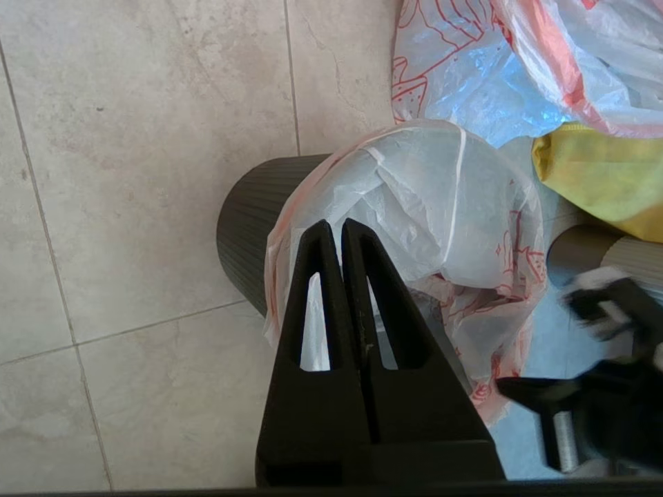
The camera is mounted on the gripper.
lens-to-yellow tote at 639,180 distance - 71.9 cm
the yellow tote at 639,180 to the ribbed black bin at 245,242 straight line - 61.9 cm
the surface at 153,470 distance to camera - 56.9 cm
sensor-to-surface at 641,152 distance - 70.9 cm
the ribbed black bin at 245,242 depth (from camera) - 46.8 cm
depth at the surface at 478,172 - 36.2 cm
